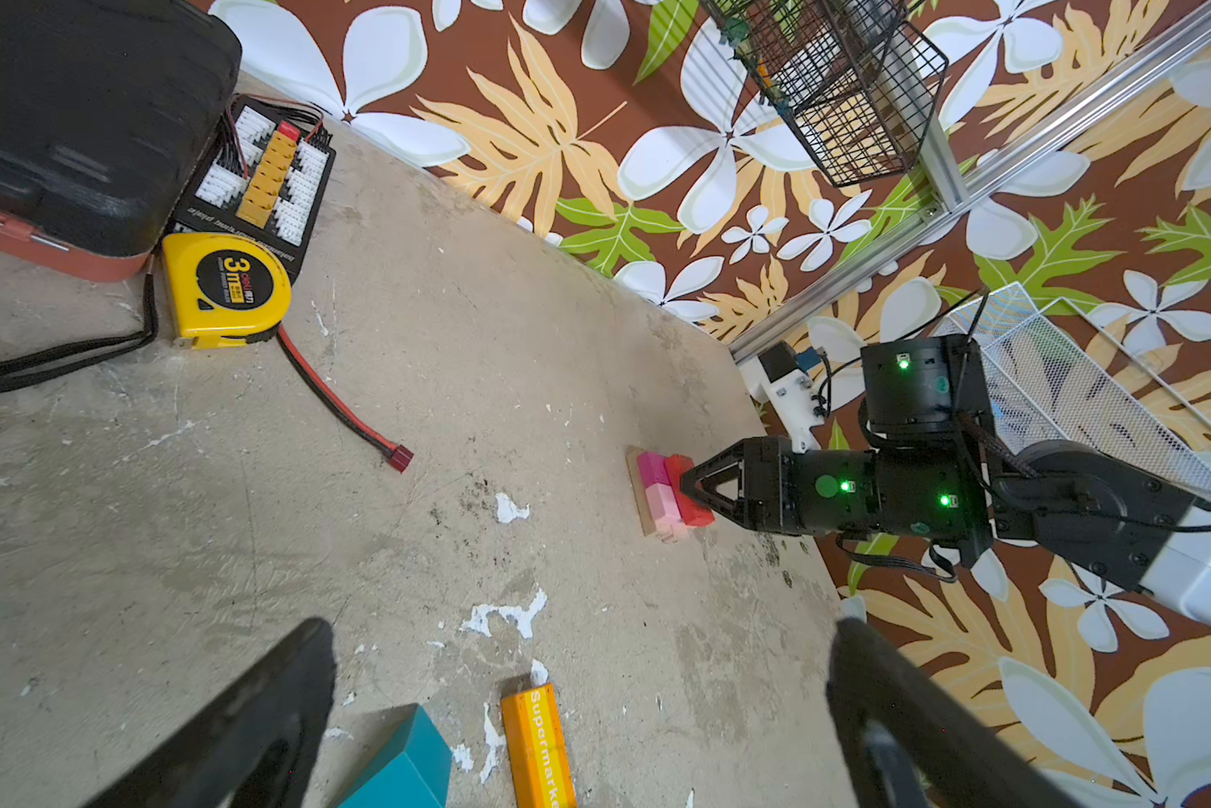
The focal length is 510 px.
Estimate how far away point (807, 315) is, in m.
0.884
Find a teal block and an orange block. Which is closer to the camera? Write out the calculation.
Teal block: pixel (402, 784), depth ≈ 21.1 cm
Orange block: pixel (528, 712), depth ≈ 27.8 cm
Compare the depths: 21.1 < 27.8
Answer: teal block
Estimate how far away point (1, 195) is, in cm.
20.2
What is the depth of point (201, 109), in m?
0.279
